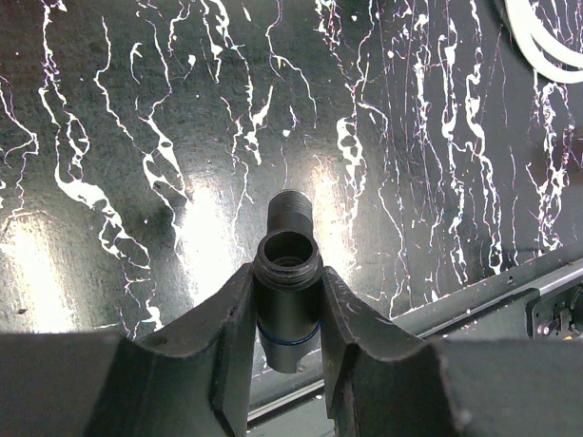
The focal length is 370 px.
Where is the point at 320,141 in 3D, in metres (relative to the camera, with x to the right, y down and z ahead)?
(0.026, -0.068, 0.325)

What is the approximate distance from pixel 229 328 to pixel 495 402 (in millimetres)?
62

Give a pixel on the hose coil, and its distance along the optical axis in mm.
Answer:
[548,50], 437 mm

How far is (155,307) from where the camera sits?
0.27 m

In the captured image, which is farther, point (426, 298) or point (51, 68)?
point (426, 298)

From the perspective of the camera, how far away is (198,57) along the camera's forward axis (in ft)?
0.90

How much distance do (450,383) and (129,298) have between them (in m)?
0.27

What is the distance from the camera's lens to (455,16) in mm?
385

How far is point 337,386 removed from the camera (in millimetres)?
84

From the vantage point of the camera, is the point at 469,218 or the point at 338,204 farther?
the point at 469,218

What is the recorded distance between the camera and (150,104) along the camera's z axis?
10.34 inches

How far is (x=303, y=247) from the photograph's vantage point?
13.1 cm

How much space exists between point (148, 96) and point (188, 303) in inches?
6.09

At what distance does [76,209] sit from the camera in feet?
0.81

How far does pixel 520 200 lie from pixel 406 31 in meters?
0.25

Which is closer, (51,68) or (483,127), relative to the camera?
(51,68)

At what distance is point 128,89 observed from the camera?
256 millimetres

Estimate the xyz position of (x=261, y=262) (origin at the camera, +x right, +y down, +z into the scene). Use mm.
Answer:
(-10, 15, 123)
